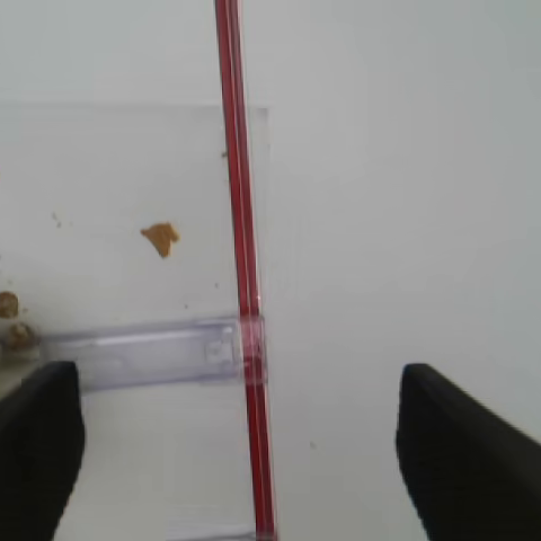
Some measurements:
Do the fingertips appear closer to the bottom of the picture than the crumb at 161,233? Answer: yes
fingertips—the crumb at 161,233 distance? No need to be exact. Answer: ~17 cm
